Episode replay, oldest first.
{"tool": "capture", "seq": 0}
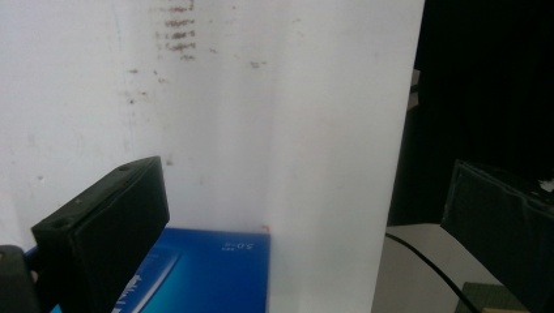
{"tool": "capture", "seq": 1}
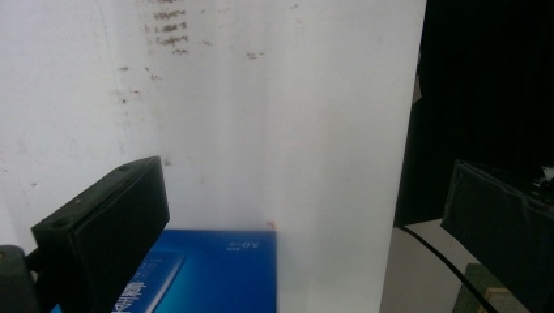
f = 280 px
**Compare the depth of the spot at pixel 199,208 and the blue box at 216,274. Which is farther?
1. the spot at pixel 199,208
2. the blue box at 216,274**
1

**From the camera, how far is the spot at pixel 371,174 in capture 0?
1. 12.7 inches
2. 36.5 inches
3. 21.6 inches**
1

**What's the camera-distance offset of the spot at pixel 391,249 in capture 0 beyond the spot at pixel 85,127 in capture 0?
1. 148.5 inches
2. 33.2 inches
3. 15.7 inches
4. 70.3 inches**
2

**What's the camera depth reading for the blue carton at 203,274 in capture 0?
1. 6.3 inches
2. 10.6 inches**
2

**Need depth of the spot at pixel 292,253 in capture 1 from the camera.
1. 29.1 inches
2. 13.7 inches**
2

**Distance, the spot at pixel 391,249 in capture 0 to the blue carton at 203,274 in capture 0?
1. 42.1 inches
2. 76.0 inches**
1

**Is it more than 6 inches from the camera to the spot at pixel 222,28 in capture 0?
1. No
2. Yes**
2

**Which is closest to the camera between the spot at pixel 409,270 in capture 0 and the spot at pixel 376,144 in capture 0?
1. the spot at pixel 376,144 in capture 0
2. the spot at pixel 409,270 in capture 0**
1

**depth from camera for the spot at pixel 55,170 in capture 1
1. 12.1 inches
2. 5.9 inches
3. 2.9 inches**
1

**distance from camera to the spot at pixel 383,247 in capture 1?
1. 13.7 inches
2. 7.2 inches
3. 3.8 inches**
1

